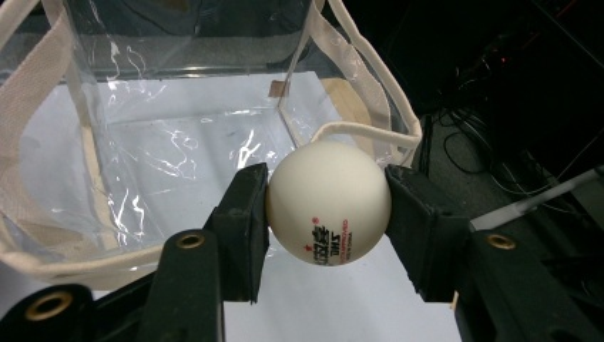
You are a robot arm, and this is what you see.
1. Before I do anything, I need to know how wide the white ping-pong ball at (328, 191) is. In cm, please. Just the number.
3.6
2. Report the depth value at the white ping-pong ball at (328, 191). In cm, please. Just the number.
8.3
